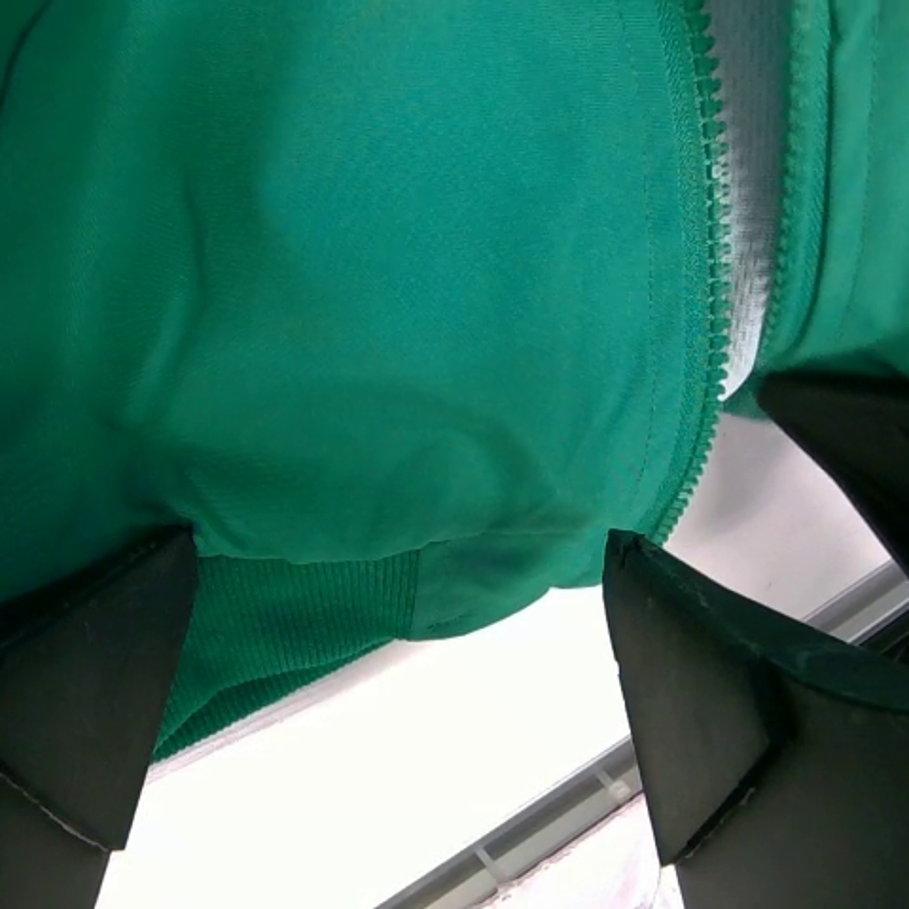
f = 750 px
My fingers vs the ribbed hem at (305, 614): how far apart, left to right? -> Around 1.8 centimetres left.
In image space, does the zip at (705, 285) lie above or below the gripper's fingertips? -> The zip at (705, 285) appears above the gripper's fingertips in the picture.
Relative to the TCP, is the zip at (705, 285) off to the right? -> yes
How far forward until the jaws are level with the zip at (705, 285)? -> Roughly 3.0 centimetres ahead of the tips.
